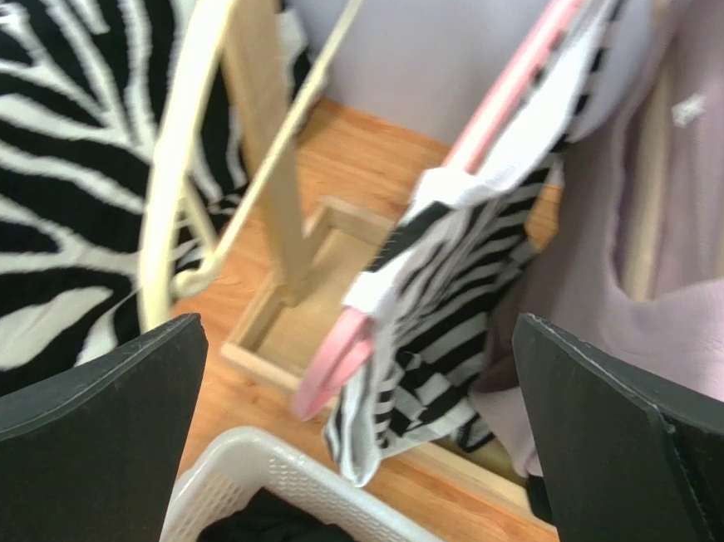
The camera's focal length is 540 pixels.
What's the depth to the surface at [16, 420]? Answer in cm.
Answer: It's roughly 7.8 cm from the lens.
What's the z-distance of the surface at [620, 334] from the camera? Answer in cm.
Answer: Roughly 22.8 cm from the viewpoint.
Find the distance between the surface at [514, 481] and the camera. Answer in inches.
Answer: I'd estimate 21.3 in.
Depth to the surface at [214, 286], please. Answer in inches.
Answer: It's roughly 26.3 in from the lens.
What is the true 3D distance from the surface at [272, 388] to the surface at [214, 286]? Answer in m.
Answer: 0.159 m or so.
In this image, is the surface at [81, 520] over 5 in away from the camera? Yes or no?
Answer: No
